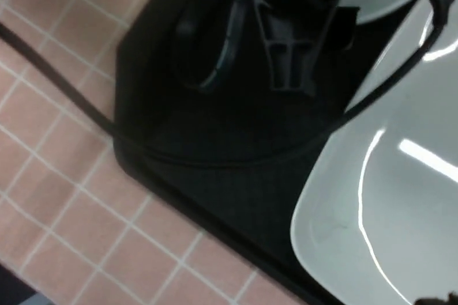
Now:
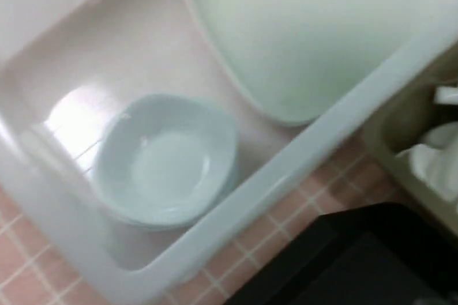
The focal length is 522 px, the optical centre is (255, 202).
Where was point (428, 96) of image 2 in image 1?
out of view
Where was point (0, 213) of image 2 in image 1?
out of view
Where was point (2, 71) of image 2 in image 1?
out of view
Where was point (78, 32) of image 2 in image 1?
out of view
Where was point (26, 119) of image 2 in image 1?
out of view
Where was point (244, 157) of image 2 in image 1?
out of view
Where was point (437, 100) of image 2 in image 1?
out of view
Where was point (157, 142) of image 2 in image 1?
out of view
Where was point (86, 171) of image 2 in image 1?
out of view
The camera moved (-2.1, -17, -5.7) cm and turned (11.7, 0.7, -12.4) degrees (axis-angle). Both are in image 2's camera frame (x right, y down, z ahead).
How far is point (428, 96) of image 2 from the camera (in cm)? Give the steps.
In image 1: out of view, so can't triangulate
Depth ≈ 44.2 cm
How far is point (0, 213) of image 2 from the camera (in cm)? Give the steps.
In image 1: out of view, so can't triangulate
Depth ≈ 52.6 cm
